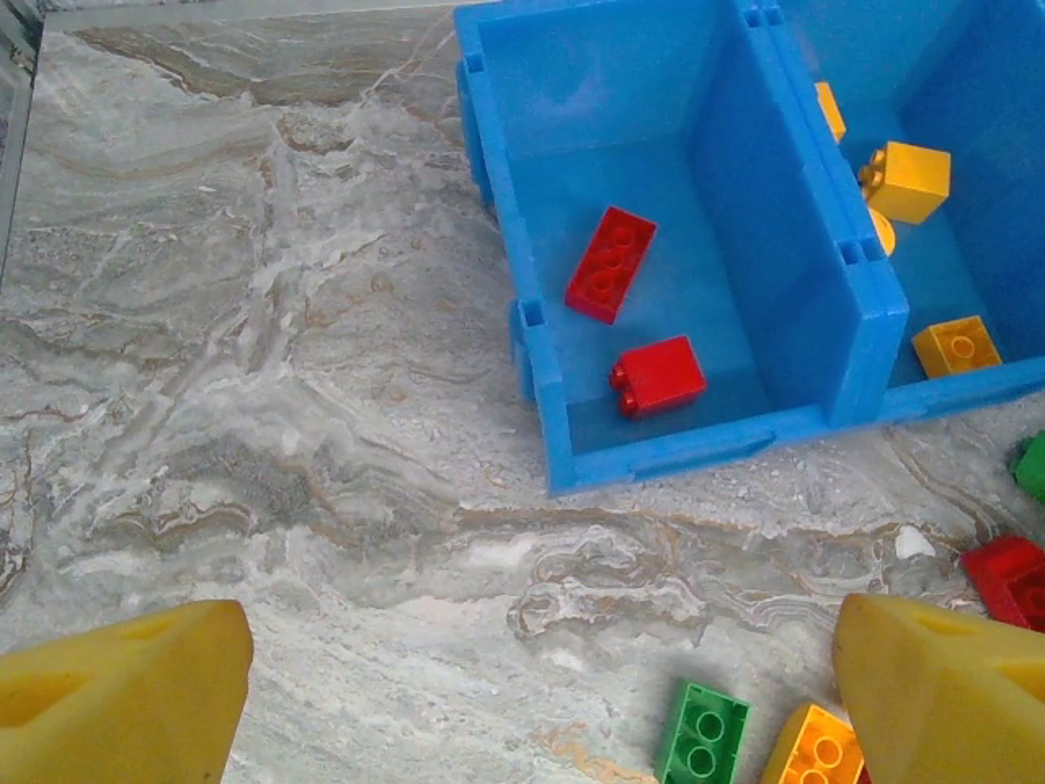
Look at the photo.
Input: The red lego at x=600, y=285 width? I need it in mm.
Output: about 32 millimetres
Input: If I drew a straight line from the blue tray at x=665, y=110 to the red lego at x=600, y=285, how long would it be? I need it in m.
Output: about 0.123 metres
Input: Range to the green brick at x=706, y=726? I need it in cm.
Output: about 31.0 centimetres
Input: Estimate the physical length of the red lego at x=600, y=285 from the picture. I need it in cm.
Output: about 6.9 centimetres
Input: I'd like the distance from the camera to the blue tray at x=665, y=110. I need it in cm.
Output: about 40.0 centimetres
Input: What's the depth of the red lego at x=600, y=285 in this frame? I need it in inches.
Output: about 15.0 inches
